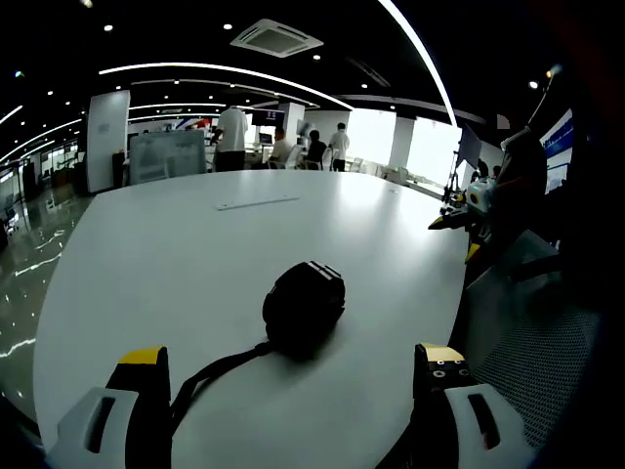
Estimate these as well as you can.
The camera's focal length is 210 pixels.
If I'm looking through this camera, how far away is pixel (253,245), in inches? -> 14 in.
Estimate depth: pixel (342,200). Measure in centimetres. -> Pixel (342,200) sits about 69 cm away.
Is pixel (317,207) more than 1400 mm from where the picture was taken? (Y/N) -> N
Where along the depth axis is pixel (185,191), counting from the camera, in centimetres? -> Depth: 61 cm.
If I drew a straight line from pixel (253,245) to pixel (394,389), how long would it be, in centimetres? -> roughly 31 cm
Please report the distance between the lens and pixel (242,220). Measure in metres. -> Its depth is about 0.45 m.
